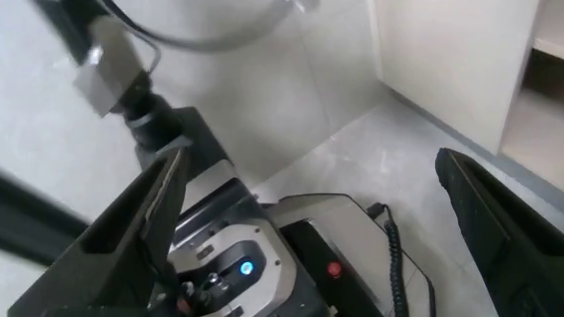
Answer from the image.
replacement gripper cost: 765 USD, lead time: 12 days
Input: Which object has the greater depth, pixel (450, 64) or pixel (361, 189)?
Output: Pixel (361, 189)
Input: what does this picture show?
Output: A tilted wrist-camera view looks down past two black gripper fingers at a grey and black robot base on a pale floor, with a light-coloured cabinet at the upper right.
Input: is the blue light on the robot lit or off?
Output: The blue light is lit.
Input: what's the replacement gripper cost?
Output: The replacement gripper costs 765 USD.
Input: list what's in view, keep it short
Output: Robot base, coiled cable, pale cabinet, grey floor, black gripper fingers
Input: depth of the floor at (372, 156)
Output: 39.0 inches
